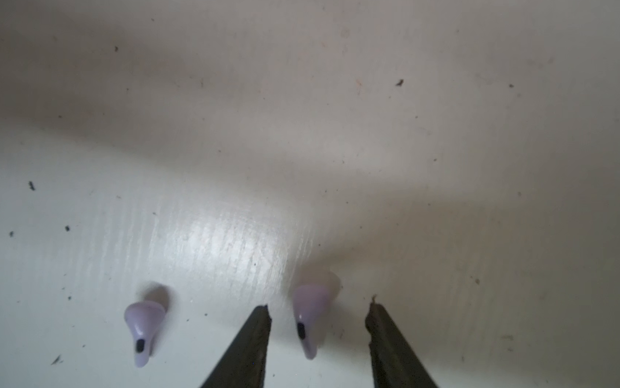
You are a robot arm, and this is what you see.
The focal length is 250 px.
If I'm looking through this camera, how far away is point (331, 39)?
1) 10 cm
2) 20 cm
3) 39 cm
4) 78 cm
1)

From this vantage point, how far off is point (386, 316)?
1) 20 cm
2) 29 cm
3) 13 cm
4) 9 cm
4)

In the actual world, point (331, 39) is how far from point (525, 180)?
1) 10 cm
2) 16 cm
1)

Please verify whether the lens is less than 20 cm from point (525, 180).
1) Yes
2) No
1)

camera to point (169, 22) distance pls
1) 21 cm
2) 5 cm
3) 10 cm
3)

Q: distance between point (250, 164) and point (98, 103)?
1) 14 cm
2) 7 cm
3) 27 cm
2)

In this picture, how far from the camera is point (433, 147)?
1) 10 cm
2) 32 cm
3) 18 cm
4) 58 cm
1)

